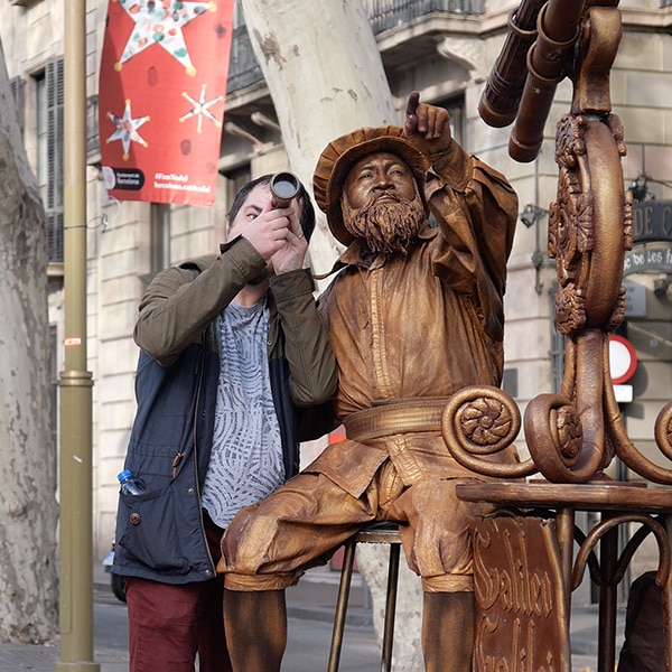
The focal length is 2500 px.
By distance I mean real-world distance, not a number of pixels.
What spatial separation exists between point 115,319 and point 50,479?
888 inches

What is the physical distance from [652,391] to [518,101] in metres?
19.3

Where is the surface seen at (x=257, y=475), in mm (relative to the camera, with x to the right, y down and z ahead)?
(-210, 372, 6673)

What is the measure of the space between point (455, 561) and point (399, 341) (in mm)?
842

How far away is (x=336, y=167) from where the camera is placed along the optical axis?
259 inches

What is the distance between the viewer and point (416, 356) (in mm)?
6341

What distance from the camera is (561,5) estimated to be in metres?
4.89

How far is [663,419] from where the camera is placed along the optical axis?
16.7ft

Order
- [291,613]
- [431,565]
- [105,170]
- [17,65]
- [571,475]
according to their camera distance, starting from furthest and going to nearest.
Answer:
1. [17,65]
2. [291,613]
3. [105,170]
4. [431,565]
5. [571,475]

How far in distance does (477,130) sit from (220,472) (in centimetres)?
1968

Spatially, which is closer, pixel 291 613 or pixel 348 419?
pixel 348 419

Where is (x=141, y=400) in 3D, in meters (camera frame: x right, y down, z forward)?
(-0.53, 0.18, 6.81)

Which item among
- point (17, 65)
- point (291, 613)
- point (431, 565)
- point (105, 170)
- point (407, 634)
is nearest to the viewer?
point (431, 565)

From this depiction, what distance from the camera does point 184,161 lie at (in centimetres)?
1961

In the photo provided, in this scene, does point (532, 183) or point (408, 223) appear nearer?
point (408, 223)

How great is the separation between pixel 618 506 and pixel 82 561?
8249 millimetres

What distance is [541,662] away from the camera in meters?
4.99

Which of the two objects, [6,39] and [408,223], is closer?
[408,223]

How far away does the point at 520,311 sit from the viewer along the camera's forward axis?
1004 inches

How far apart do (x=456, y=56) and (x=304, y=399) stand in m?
20.3

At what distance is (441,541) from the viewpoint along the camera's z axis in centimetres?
575

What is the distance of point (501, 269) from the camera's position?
6322 mm

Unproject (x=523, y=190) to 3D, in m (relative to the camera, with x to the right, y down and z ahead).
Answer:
(1.90, -1.47, 25.35)
